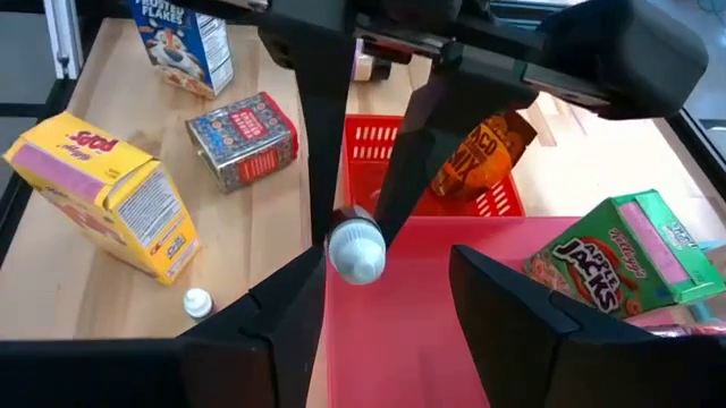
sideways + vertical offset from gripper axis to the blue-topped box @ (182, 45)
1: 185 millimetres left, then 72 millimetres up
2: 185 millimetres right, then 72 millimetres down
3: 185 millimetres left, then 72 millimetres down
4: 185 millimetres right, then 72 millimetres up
1
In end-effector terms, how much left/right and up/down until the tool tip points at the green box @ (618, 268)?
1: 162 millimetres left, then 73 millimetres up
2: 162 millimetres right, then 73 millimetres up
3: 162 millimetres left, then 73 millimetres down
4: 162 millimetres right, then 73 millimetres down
4
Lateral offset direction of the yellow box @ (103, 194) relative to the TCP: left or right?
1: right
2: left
2
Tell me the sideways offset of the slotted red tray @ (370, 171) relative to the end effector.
3 millimetres left
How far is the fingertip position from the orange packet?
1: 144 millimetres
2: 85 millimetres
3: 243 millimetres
3
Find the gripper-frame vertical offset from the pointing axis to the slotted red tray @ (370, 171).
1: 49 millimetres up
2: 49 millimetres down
2
